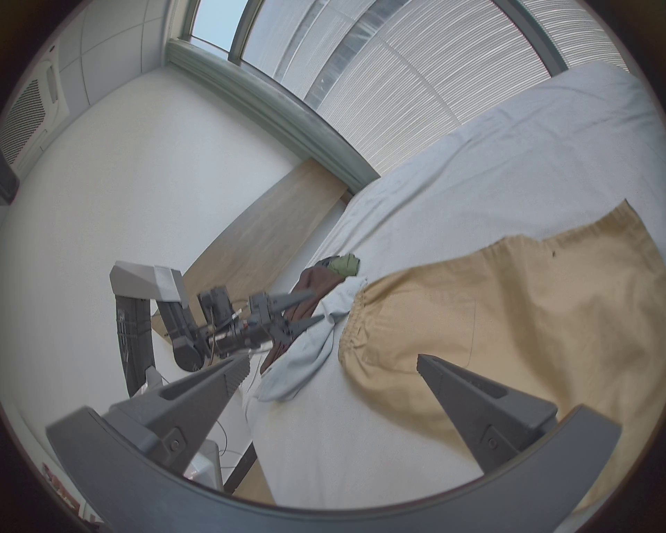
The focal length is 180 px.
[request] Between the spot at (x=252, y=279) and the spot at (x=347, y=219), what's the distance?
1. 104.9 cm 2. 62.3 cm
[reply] 2
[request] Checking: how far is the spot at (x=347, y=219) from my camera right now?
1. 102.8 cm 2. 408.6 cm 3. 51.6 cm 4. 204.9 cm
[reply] 1
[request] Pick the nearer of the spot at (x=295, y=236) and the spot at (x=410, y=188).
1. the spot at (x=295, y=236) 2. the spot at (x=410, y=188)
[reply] 2
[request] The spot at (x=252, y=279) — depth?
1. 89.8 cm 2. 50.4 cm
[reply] 1
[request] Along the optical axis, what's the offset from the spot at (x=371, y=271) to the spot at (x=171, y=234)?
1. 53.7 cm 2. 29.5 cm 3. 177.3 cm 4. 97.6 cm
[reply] 2
